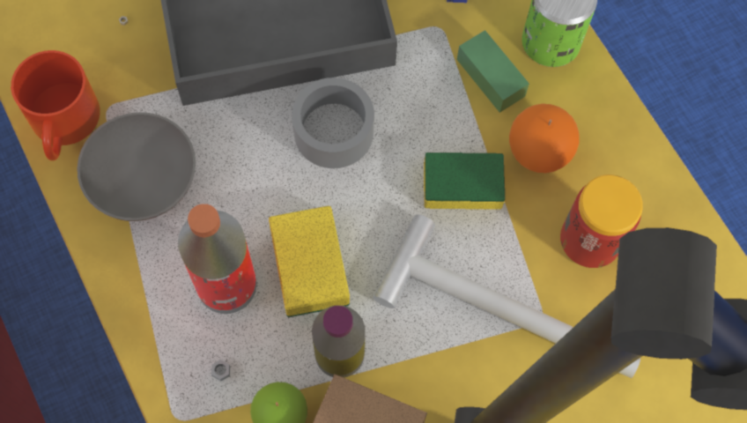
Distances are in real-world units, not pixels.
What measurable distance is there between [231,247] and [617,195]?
0.416 meters

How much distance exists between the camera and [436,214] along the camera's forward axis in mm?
1324

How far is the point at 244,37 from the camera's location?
1.403 m

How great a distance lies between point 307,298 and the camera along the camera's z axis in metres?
1.249

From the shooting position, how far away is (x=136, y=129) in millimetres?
1340

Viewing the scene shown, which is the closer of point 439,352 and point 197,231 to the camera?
point 197,231

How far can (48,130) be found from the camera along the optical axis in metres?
1.280

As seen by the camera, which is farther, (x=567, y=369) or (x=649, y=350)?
(x=567, y=369)

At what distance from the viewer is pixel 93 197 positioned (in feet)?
4.266

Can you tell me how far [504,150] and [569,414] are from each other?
324mm

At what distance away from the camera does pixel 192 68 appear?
1.386m

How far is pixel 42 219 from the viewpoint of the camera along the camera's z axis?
215.1 centimetres

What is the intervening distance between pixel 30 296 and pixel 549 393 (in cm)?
150.0

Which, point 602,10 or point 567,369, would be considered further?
point 602,10

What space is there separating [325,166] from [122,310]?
28.9 centimetres

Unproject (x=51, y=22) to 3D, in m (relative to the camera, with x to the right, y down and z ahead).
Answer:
(-0.403, -0.237, 1.411)

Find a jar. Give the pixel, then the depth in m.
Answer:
(601, 220), 1.197 m

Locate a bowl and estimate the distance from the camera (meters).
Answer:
(136, 166), 1.336 meters

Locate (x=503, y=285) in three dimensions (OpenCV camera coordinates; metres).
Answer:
(0.149, 0.085, 1.294)
